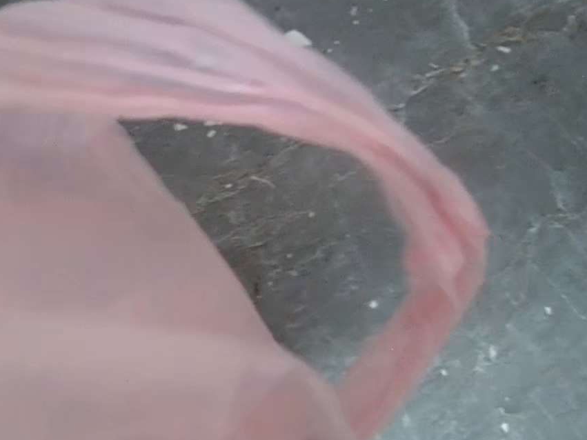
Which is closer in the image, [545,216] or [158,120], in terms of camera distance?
[158,120]

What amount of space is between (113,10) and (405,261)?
0.130 meters

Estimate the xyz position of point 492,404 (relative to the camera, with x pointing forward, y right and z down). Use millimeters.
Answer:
(174, 69, 61)

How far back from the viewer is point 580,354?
0.593 ft

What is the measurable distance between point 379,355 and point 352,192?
5.4 cm

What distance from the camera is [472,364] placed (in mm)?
174

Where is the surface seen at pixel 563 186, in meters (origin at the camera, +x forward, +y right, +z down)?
(0.182, 0.096, -0.011)

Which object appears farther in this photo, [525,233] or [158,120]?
[525,233]

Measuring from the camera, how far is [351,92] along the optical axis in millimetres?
169

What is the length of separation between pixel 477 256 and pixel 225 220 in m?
0.091

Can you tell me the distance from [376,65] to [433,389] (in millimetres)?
109

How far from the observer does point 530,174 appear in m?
0.180

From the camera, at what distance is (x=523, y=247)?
17.9 centimetres

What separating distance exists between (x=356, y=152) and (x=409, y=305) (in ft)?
0.177

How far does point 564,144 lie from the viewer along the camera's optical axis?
0.599ft

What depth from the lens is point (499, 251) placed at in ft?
0.580

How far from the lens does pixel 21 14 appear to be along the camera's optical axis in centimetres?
14.7

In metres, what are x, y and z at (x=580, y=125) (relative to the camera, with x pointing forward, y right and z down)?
(0.184, 0.102, -0.032)

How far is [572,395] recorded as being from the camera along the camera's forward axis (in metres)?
0.180

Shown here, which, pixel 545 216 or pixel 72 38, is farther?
pixel 545 216

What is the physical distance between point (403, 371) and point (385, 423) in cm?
1.8
